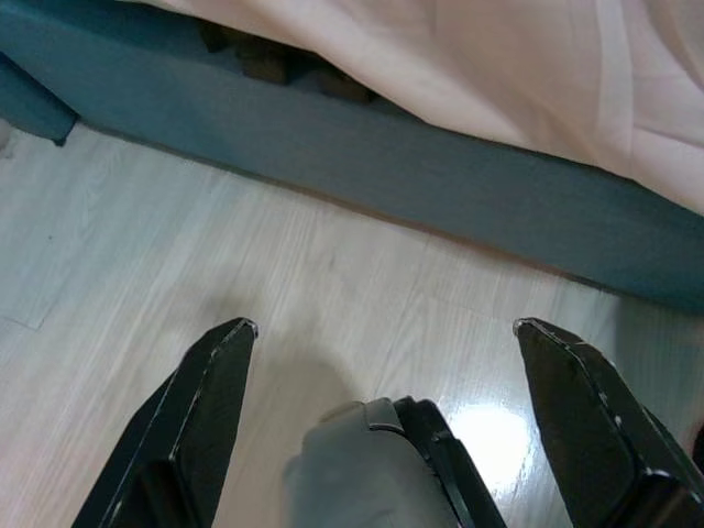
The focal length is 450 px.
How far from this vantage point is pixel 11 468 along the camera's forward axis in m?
0.46

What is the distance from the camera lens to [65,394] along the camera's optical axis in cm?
48.2

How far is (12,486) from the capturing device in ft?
1.49

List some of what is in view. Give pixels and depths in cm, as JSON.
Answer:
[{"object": "floor", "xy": [221, 274], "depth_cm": 50.7}]

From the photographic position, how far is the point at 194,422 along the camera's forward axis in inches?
2.86

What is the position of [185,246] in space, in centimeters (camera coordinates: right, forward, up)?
(-20.0, 52.4, 2.0)

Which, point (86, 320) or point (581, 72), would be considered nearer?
point (581, 72)

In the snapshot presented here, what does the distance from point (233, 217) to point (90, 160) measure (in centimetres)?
21.6

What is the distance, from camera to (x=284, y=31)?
238 millimetres

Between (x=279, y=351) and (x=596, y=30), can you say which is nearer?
(x=596, y=30)

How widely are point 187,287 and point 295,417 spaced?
192 mm

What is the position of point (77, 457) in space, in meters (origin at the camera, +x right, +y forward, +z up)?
(-0.288, 0.459, -0.200)

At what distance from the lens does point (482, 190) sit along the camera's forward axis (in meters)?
0.33

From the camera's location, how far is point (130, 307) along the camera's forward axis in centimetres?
50.8

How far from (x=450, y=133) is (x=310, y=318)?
0.27 metres

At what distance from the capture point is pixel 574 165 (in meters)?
0.26

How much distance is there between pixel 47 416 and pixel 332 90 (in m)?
0.46

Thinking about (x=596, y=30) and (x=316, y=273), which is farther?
(x=316, y=273)
